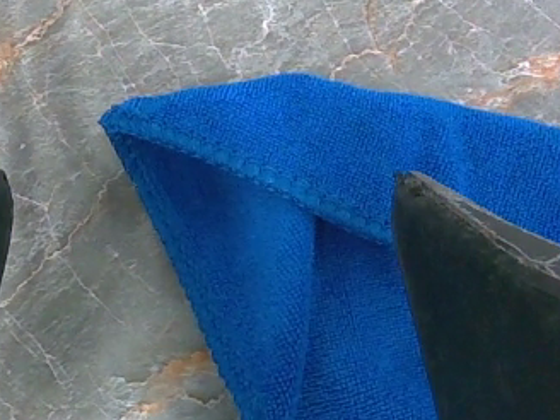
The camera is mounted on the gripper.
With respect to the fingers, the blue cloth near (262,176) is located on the right.
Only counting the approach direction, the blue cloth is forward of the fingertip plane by 11 mm.
